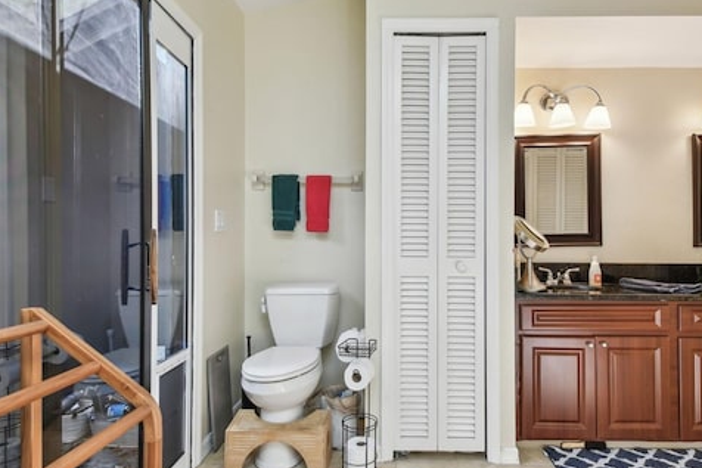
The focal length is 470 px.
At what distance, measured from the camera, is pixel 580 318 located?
2433mm

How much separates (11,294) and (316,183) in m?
1.81

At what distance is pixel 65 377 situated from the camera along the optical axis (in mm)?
1129

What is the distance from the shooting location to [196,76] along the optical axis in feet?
7.81

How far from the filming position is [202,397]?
2.50 m

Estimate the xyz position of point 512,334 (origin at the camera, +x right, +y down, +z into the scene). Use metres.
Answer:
(0.84, 0.52, 2.37)

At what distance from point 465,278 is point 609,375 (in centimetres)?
95

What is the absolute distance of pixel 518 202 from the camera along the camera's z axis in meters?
3.01

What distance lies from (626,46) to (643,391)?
197cm

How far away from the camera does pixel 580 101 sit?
296cm

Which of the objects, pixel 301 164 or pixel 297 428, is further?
pixel 301 164

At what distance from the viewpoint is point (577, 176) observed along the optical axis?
9.74 feet

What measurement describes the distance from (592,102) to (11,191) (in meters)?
3.09

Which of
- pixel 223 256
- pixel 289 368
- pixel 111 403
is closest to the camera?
pixel 111 403

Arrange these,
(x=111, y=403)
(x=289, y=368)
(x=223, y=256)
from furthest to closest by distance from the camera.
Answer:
1. (x=223, y=256)
2. (x=289, y=368)
3. (x=111, y=403)

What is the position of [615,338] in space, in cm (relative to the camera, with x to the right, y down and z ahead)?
(142, 56, 242)

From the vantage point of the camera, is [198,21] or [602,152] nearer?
[198,21]

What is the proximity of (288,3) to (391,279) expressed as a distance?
1925 millimetres

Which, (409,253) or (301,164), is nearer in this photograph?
(409,253)

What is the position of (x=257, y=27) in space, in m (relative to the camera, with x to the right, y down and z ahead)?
(-0.60, -1.35, 3.04)

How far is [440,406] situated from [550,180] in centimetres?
162

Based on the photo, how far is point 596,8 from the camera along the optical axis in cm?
228

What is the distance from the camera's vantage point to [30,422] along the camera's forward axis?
119 centimetres
